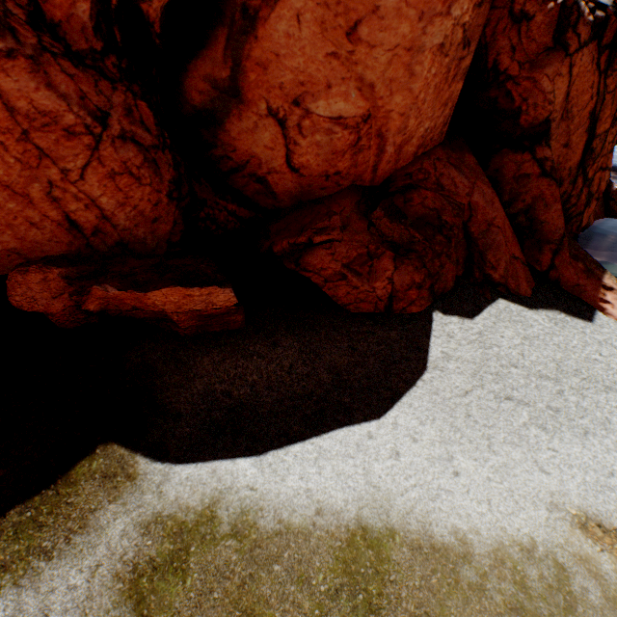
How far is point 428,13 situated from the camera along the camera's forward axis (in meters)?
11.4

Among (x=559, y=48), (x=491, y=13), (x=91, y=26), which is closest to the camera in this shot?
(x=91, y=26)

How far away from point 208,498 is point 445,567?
203 inches

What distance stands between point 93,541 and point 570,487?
37.0ft

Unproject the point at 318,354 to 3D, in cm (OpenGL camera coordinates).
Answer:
(33, -148, -999)

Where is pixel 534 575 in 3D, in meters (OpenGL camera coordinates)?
(4.63, -5.45, -6.31)

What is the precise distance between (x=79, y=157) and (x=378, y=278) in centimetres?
1054

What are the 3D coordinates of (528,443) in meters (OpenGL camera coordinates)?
(6.31, -3.88, -8.84)

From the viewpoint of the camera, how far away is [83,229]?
10.5 metres

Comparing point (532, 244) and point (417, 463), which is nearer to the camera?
point (417, 463)

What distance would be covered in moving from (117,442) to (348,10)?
15.4 metres

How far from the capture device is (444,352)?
1061cm

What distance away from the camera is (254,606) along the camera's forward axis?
227 inches

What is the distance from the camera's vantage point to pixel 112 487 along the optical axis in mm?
6688

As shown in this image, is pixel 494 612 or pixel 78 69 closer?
pixel 494 612

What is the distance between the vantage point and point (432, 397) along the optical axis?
31.1 ft

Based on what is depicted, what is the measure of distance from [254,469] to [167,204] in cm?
946

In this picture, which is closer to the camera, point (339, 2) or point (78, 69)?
point (78, 69)

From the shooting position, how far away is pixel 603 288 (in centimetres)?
1596

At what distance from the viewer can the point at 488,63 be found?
50.2ft

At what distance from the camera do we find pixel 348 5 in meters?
10.9

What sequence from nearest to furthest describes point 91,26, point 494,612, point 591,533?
1. point 494,612
2. point 591,533
3. point 91,26

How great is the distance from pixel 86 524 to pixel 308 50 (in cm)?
1562
